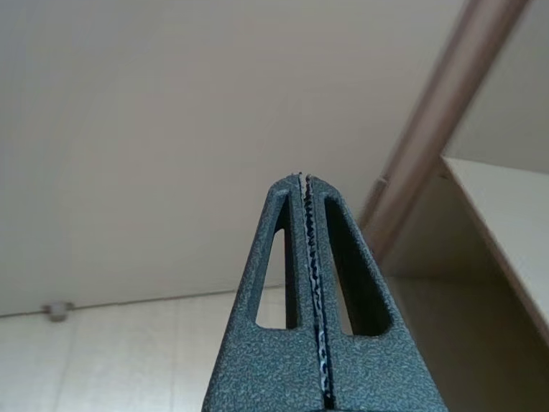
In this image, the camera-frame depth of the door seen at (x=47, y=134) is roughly 62.8 cm.
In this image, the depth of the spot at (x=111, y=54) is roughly 57.7 cm.
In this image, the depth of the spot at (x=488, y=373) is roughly 90.9 cm.
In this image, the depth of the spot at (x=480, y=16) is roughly 65.6 cm.
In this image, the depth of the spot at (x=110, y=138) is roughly 65.8 cm.
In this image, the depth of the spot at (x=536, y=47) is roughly 66.9 cm.
